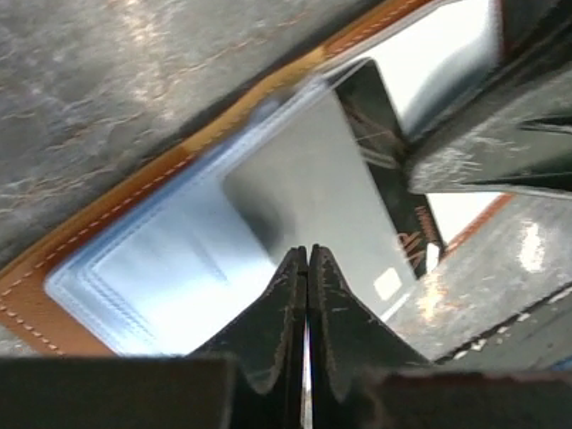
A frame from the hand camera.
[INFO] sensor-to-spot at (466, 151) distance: 6.2 inches
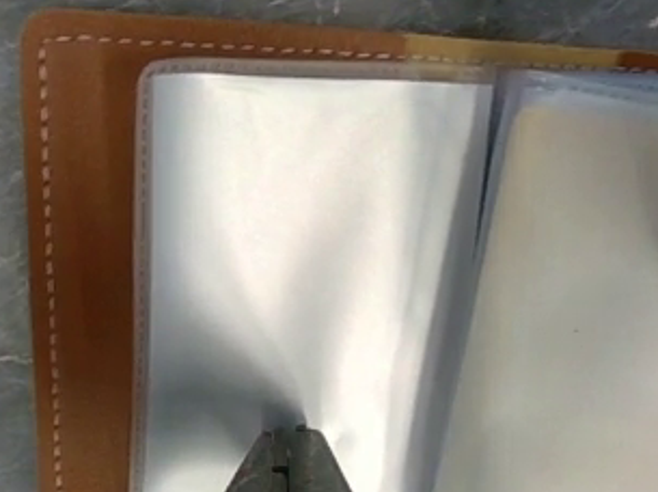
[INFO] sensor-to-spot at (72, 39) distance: 5.2 inches
